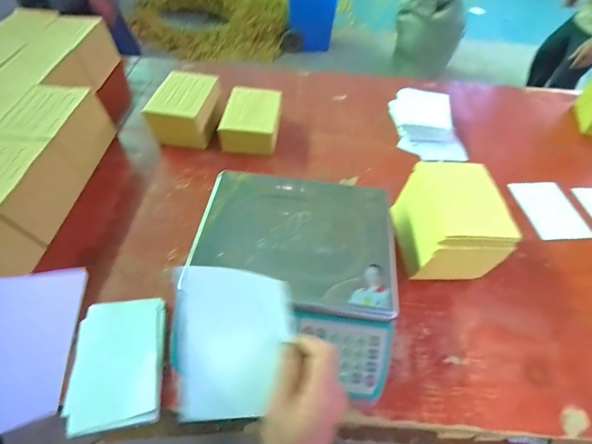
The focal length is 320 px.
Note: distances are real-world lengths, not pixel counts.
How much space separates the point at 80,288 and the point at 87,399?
0.253m

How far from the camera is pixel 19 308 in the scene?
24.5cm

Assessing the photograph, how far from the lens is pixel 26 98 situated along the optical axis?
1.899ft

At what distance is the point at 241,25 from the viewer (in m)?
2.492

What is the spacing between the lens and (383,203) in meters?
0.506

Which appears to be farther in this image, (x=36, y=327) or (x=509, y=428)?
(x=509, y=428)

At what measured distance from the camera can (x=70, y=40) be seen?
2.937ft

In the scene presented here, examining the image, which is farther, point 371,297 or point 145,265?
point 145,265

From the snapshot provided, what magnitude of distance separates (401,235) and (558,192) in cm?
40.6

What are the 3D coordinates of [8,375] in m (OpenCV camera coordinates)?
(-0.238, 0.127, 0.261)

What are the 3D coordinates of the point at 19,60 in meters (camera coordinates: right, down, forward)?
(-0.626, -0.366, 0.713)

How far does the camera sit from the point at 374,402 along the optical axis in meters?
0.439

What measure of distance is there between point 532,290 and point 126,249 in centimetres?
70.8

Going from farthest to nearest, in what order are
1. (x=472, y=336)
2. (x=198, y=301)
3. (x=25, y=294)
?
(x=472, y=336), (x=198, y=301), (x=25, y=294)

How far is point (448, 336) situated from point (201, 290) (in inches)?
15.84

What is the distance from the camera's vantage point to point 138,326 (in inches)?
19.02

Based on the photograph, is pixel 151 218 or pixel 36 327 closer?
pixel 36 327

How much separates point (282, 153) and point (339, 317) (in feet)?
1.420

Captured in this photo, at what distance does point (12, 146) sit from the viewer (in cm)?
52.3

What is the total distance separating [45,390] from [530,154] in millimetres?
1057

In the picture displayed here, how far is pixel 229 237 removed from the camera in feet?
1.541

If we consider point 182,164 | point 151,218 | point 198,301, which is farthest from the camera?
point 182,164

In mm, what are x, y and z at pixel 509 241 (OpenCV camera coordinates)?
(314, 28, 463)
